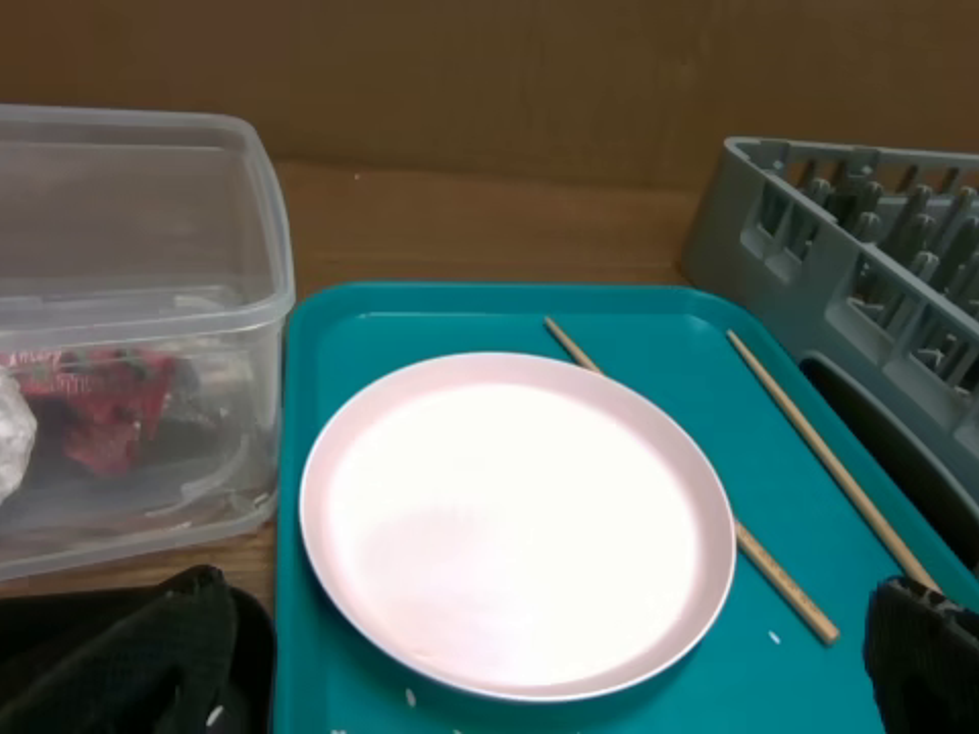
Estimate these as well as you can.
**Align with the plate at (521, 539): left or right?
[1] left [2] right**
1

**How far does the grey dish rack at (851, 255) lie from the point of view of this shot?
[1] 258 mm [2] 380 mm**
2

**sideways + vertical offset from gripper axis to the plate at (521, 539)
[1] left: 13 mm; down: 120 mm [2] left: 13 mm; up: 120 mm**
1

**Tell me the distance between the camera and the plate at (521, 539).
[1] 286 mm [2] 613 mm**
1

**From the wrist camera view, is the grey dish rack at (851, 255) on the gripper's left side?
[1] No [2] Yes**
1

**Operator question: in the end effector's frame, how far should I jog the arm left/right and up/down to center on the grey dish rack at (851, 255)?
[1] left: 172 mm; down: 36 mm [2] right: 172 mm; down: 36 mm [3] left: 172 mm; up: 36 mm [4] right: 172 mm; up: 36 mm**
2

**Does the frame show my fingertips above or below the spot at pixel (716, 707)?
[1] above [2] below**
1

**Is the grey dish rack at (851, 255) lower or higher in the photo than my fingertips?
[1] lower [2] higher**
2

